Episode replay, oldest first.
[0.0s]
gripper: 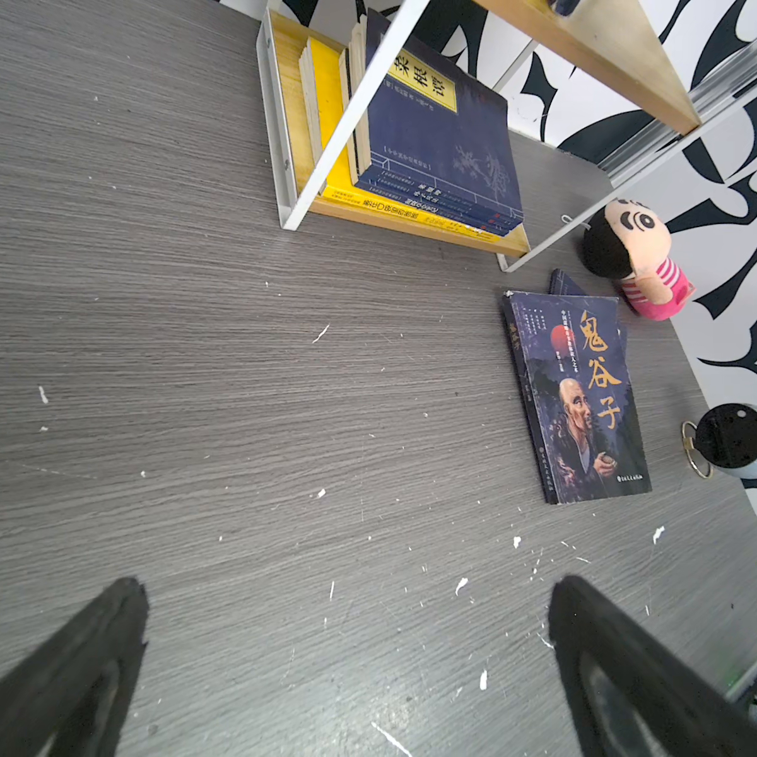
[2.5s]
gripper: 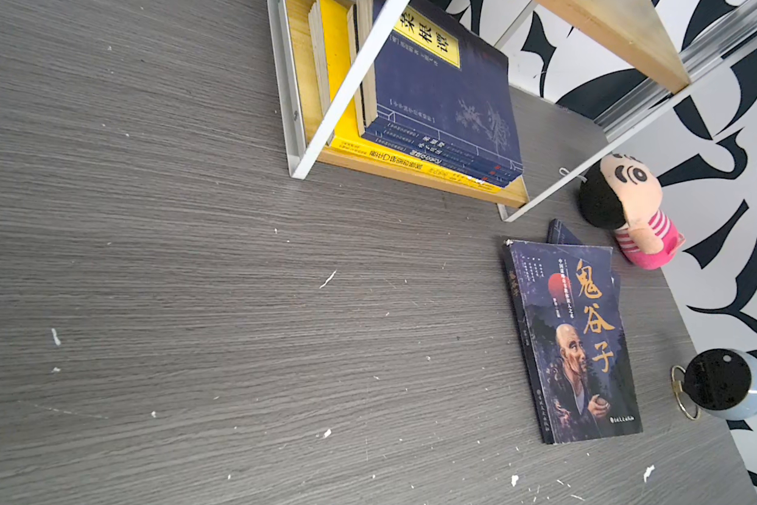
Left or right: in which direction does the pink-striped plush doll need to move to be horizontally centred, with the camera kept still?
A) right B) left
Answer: B
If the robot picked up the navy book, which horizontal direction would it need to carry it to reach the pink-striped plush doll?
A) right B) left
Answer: A
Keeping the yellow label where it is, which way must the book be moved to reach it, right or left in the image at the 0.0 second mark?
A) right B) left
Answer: B
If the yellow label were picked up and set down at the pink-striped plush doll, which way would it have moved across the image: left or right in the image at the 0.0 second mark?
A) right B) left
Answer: A
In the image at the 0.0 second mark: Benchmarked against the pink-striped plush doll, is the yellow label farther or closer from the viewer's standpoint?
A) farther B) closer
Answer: B
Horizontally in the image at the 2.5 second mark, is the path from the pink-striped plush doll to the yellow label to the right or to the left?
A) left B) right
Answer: A
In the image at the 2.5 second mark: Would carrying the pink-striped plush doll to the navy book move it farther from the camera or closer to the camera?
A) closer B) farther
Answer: A
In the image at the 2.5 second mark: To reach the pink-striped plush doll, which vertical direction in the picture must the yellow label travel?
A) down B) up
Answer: A
